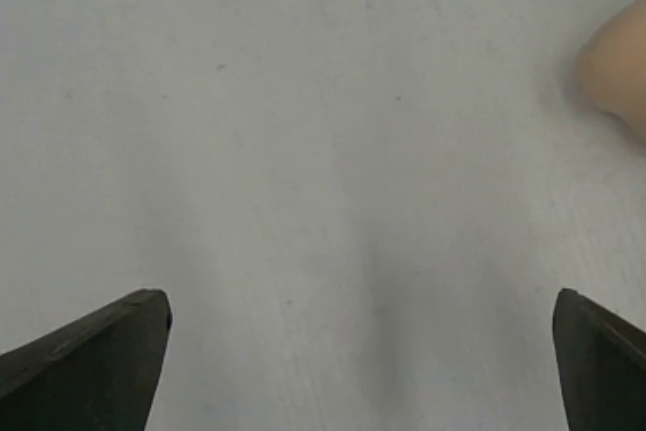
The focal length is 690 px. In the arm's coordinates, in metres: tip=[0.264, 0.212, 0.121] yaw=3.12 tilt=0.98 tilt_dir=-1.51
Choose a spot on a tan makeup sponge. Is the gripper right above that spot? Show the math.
Tan makeup sponge: pixel (643, 71)
Spot straight below the gripper: (407, 302)
Offset right in the image ≈ 0.075 m
Offset up in the image ≈ 0.072 m
Image right, in the arm's axes = (cos(yaw), sin(yaw)) = (cos(3.12), sin(3.12)) = (-1.000, 0.022)
Image up, in the arm's axes = (-sin(yaw), cos(yaw)) = (-0.022, -1.000)
Move = offset right · image right + offset up · image up = 0.075 · (-1.000, 0.022) + 0.072 · (-0.022, -1.000) = (-0.077, -0.070) m
Target = tip + move = (0.264, 0.212) + (-0.077, -0.070) = (0.187, 0.142) m
Length of the move = √((-0.077)² + (-0.070)²) = 0.104 m
Lined up (within 0.02 m)? 0.104 ≥ 0.02, so no
